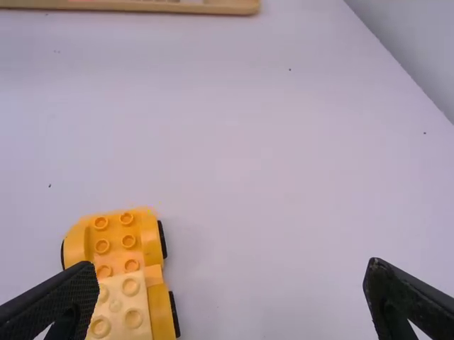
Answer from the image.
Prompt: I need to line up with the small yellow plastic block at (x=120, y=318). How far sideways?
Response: Left 5.5 cm.

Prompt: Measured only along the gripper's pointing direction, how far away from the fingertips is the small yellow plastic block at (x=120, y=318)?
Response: 2.3 cm.

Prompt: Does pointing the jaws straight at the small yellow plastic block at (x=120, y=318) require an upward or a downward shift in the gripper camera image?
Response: Down.

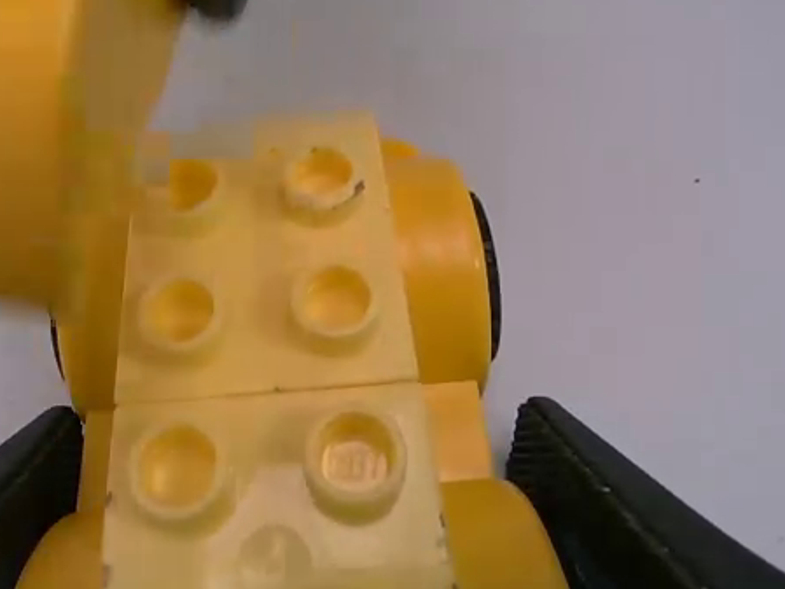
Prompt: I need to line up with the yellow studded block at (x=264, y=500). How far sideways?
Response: Left 0.3 cm.

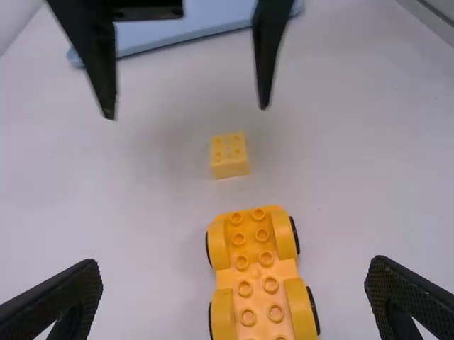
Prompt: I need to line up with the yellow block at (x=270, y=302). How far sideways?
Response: Right 2.1 cm.

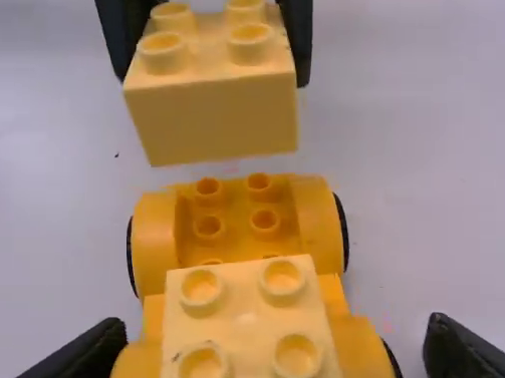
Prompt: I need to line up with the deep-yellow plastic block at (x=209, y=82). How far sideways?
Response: Left 1.2 cm.

